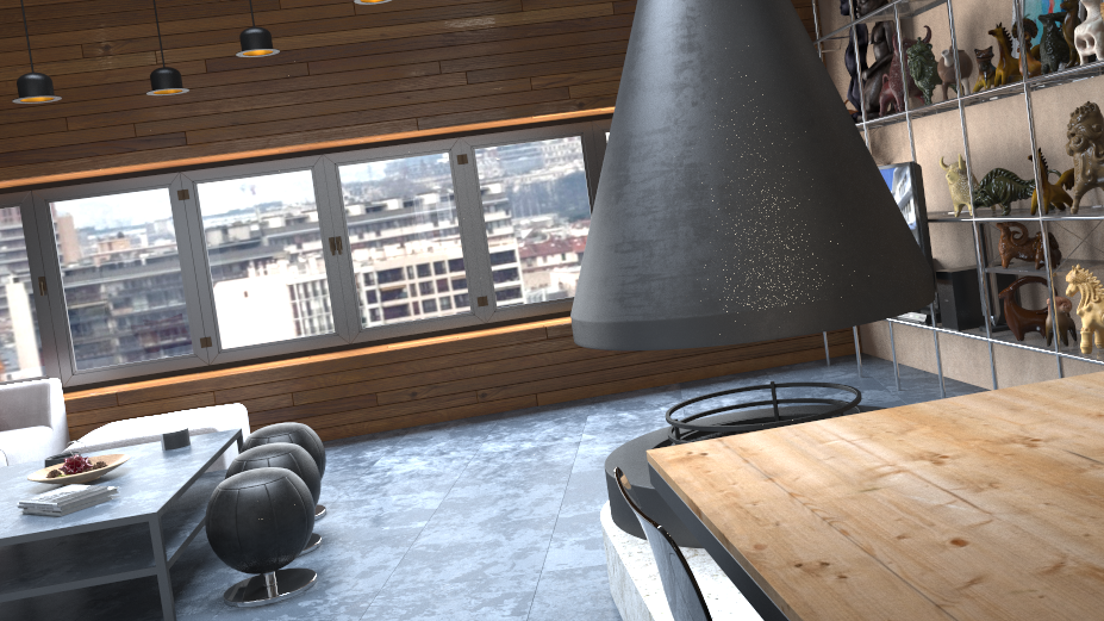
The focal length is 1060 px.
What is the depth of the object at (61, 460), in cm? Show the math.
Edges: (44, 462), (79, 453)
Real span ≈ 17.0 cm
Apparent span = √((79 - 44)² + (462 - 453)²) = 36 px
Depth = focal length · real span / apparent span = 1060 · 17.0 / 36 = 500.6 cm
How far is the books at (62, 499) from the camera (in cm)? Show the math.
Edges: (26, 512), (114, 486)
Real span ≈ 35.4 cm
Apparent span = √((114 - 26)² + (512 - 486)²) = 92 px
Depth = focal length · real span / apparent span = 1060 · 35.4 / 92 = 407.9 cm
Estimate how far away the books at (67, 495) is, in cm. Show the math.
Edges: (22, 507), (106, 485)
Real span ≈ 33.1 cm
Apparent span = √((106 - 22)² + (507 - 485)²) = 87 px
Depth = focal length · real span / apparent span = 1060 · 33.1 / 87 = 403.3 cm
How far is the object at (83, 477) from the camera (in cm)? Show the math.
Edges: (30, 480), (130, 457)
Real span ≈ 43.7 cm
Apparent span = √((130 - 30)² + (480 - 457)²) = 103 px
Depth = focal length · real span / apparent span = 1060 · 43.7 / 103 = 449.7 cm
